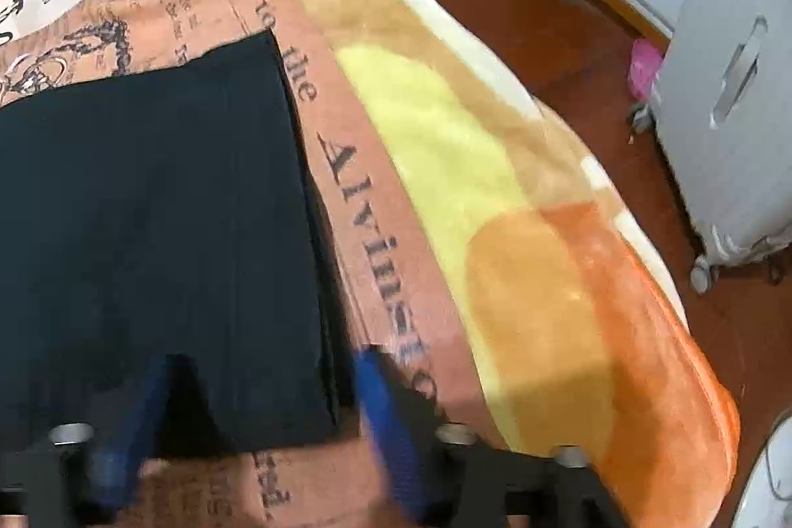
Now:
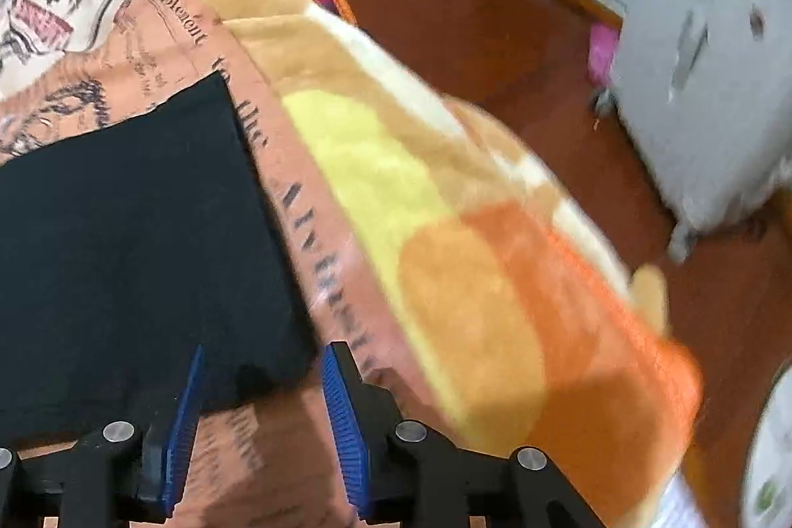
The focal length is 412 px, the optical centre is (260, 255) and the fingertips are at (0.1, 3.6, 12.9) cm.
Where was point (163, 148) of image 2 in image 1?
[193, 102]
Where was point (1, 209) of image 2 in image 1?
[0, 154]
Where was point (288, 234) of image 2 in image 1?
[333, 206]
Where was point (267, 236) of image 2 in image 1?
[303, 213]
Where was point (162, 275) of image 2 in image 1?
[176, 244]
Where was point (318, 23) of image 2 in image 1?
out of view
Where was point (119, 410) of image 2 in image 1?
[82, 411]
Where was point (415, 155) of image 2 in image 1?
[488, 130]
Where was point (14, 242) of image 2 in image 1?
[8, 189]
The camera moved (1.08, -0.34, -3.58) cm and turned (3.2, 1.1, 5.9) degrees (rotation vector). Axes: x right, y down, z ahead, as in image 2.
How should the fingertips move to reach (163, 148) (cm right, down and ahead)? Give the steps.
Same point in image 1: (193, 102)
Lens distortion: too large to triangulate
Depth ≈ 22.9 cm
Right of the camera ≈ -5.6 cm
Down from the camera ≈ -6.2 cm
From the fingertips = (right, down, depth) − fingertips = (-5.6, -6.2, 22.9) − (0.1, 3.6, 12.9) = (-5.7, -9.8, 10.0) cm
Is that point where the fingertips would close? no
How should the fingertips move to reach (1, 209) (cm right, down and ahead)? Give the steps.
Same point in image 1: (0, 154)
Lens distortion: too large to triangulate
Depth ≈ 22.8 cm
Right of the camera ≈ -16.8 cm
Down from the camera ≈ -3.0 cm
From the fingertips = (right, down, depth) − fingertips = (-16.8, -3.0, 22.8) − (0.1, 3.6, 12.9) = (-16.9, -6.6, 9.9) cm
Is that point where the fingertips would close? no
